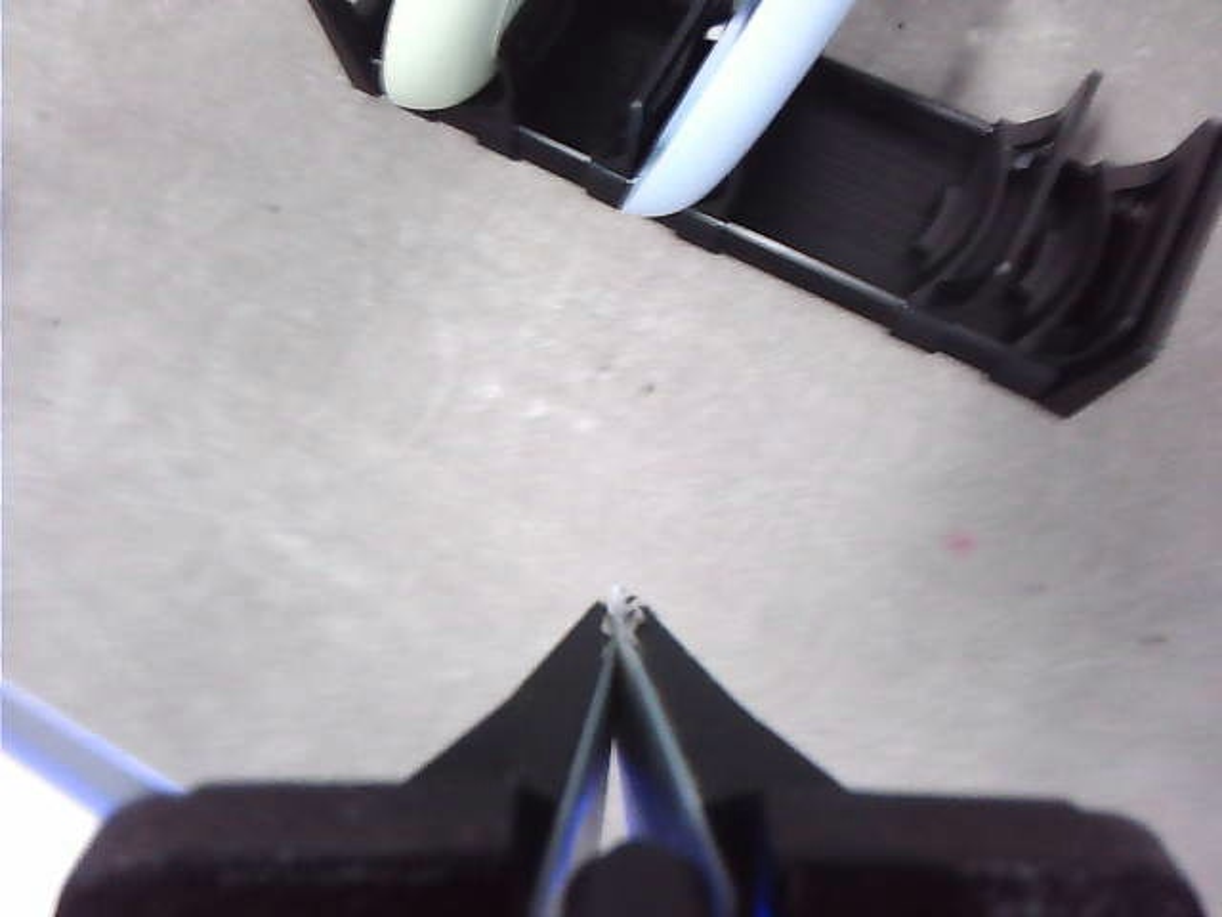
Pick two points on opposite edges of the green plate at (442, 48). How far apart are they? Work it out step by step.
Physical span ≈ 4.7 cm
Opposite edges: (380, 56), (497, 56)
Span in pixels = 497 - 380 = 117 px
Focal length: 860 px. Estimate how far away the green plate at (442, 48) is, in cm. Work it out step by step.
Depth = focal length * physical span / span in pixels = 860 * 4.7 / 117 = 34.5 cm
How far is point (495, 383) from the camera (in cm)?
42.0
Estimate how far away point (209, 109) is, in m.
0.461
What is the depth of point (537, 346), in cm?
42.4
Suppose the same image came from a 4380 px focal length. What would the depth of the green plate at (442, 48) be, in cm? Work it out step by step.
Depth = focal length * physical span / span in pixels = 4380 * 4.7 / 117 = 175.9 cm
